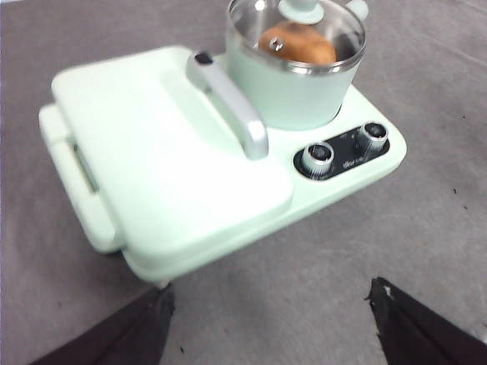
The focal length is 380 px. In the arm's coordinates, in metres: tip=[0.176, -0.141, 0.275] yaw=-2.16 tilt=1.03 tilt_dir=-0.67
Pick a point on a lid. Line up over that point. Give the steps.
Lid: pixel (298, 20)
Where the gripper would land: below the image
Gap right in the image ≈ 0.039 m
Gap up in the image ≈ 0.361 m
Image right, in the arm's axes = (cos(yaw), sin(yaw)) = (cos(-2.16), sin(-2.16)) = (-0.556, -0.831)
Image up, in the arm's axes = (-sin(yaw), cos(yaw)) = (0.831, -0.556)
Move = gap right · image right + gap up · image up = 0.039 · (-0.556, -0.831) + 0.361 · (0.831, -0.556) = (0.278, -0.233) m
New position = tip + move = (0.176, -0.141) + (0.278, -0.233) = (0.454, -0.374) m
Length of the move = √(0.278² + (-0.233)²) = 0.363 m
Lined up to begin with (within 0.02 m)? 0.363 ≥ 0.02, so no
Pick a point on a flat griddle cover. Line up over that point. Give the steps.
Flat griddle cover: pixel (168, 150)
Where the gripper would land: below the image
Gap right in the image ≈ -0.083 m
Gap up in the image ≈ 0.212 m
Image right, in the arm's axes = (cos(yaw), sin(yaw)) = (cos(-2.16), sin(-2.16)) = (-0.556, -0.831)
Image up, in the arm's axes = (-sin(yaw), cos(yaw)) = (0.831, -0.556)
Move = gap right · image right + gap up · image up = -0.083 · (-0.556, -0.831) + 0.212 · (0.831, -0.556) = (0.222, -0.049) m
New position = tip + move = (0.176, -0.141) + (0.222, -0.049) = (0.398, -0.190) m
Length of the move = √(0.222² + (-0.049)²) = 0.227 m
Lined up to begin with (within 0.02 m)? 0.227 ≥ 0.02, so no
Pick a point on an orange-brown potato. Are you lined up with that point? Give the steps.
Orange-brown potato: pixel (298, 46)
Where the gripper would land: below the image
Gap right in the image ≈ 0.041 m
Gap up in the image ≈ 0.338 m
Image right, in the arm's axes = (cos(yaw), sin(yaw)) = (cos(-2.16), sin(-2.16)) = (-0.556, -0.831)
Image up, in the arm's axes = (-sin(yaw), cos(yaw)) = (0.831, -0.556)
Move = gap right · image right + gap up · image up = 0.041 · (-0.556, -0.831) + 0.338 · (0.831, -0.556) = (0.258, -0.222) m
New position = tip + move = (0.176, -0.141) + (0.258, -0.222) = (0.434, -0.363) m
Length of the move = √(0.258² + (-0.222)²) = 0.340 m
Lined up (within 0.02 m)? 0.340 ≥ 0.02, so no
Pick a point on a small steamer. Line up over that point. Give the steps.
Small steamer: pixel (288, 87)
Where the gripper would land: below the image
Gap right in the image ≈ 0.031 m
Gap up in the image ≈ 0.284 m
Image right, in the arm's axes = (cos(yaw), sin(yaw)) = (cos(-2.16), sin(-2.16)) = (-0.556, -0.831)
Image up, in the arm's axes = (-sin(yaw), cos(yaw)) = (0.831, -0.556)
Move = gap right · image right + gap up · image up = 0.031 · (-0.556, -0.831) + 0.284 · (0.831, -0.556) = (0.219, -0.184) m
New position = tip + move = (0.176, -0.141) + (0.219, -0.184) = (0.395, -0.325) m
Length of the move = √(0.219² + (-0.184)²) = 0.286 m
Lined up to begin with (within 0.02 m)? 0.286 ≥ 0.02, so no
